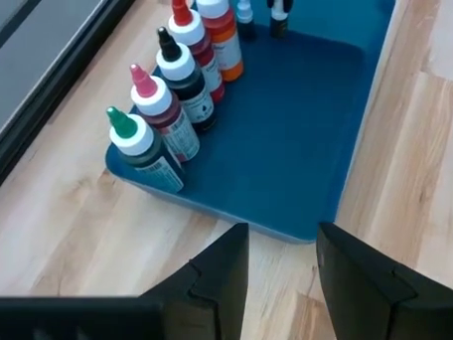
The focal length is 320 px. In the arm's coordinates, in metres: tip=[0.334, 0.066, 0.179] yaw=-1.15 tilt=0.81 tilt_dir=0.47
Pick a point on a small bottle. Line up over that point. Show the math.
Small bottle: pixel (139, 143)
Spot straight below the gripper: (279, 300)
Gap right in the image ≈ -0.097 m
Gap up in the image ≈ 0.094 m
Image right, in the arm's axes = (cos(yaw), sin(yaw)) = (cos(-1.15), sin(-1.15)) = (0.408, -0.913)
Image up, in the arm's axes = (-sin(yaw), cos(yaw)) = (0.913, 0.408)
Move = gap right · image right + gap up · image up = -0.097 · (0.408, -0.913) + 0.094 · (0.913, 0.408) = (0.046, 0.127) m
Target = tip + move = (0.334, 0.066) + (0.046, 0.127) = (0.380, 0.193) m
Length of the move = √(0.046² + 0.127²) = 0.135 m
Lined up already (within 0.02 m)? 0.135 ≥ 0.02, so no
